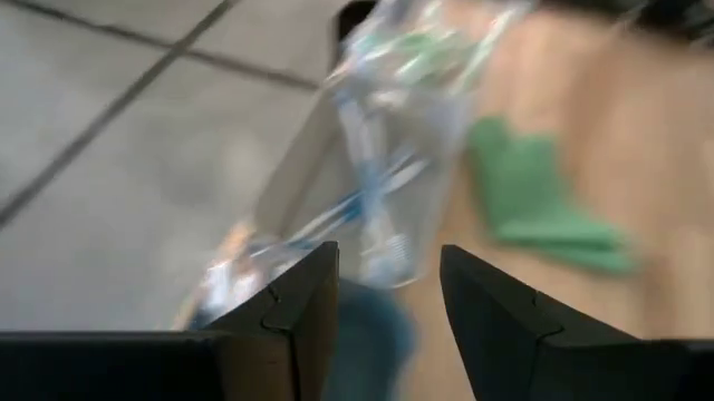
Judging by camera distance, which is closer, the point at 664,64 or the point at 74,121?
the point at 664,64

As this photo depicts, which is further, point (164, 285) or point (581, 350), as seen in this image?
point (164, 285)

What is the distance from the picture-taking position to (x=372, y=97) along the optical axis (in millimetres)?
360

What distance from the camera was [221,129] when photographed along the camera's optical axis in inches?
61.52

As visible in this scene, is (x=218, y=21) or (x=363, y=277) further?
(x=218, y=21)

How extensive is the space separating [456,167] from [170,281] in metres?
1.140

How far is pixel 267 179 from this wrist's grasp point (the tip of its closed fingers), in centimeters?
19.7

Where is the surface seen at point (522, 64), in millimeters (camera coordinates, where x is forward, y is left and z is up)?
(480, -219, 187)

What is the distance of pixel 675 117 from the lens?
42.9 cm

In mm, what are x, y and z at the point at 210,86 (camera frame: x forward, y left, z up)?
(1710, 708, 557)

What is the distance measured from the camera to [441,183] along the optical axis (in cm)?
36.5

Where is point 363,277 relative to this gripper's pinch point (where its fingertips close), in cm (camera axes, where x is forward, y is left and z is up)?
(20.5, 0.7, -4.6)

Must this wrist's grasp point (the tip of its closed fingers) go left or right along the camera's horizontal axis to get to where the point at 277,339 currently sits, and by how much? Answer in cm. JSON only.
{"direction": "left", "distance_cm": 2.3}

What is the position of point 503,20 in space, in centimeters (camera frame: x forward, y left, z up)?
(40.6, -16.4, 20.7)

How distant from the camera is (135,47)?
1.872 m

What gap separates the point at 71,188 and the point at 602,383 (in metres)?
1.779

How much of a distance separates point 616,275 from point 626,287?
0.012 m

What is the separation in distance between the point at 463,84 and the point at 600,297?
0.824ft

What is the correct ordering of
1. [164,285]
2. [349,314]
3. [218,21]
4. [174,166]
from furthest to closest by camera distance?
[218,21] > [174,166] > [164,285] > [349,314]

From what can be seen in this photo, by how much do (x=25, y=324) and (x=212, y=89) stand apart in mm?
1142

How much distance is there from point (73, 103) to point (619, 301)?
2.121m

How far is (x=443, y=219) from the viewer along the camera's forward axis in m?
0.357

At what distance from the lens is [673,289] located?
319 mm

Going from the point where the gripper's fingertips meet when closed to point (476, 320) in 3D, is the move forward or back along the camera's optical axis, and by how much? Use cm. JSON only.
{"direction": "back", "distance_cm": 2.9}

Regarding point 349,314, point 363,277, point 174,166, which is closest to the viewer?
point 349,314

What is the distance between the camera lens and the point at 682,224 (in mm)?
352

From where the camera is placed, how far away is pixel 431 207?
36.1 centimetres
